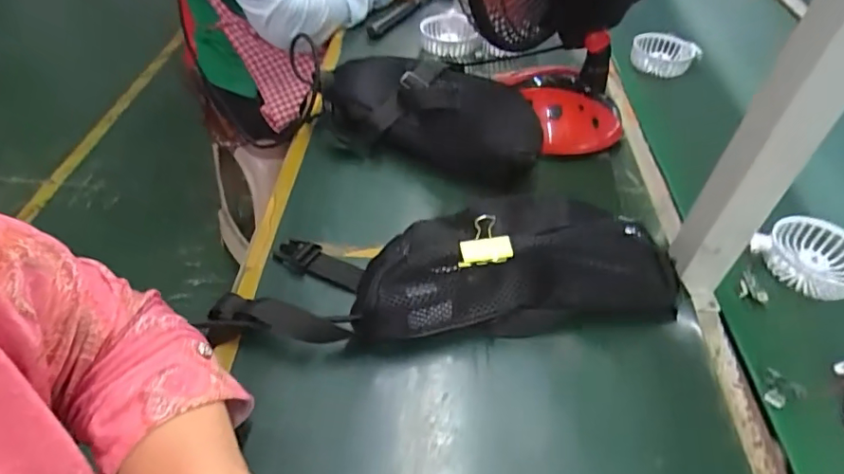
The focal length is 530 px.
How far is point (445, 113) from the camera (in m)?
0.59
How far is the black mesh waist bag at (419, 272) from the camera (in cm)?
46.0
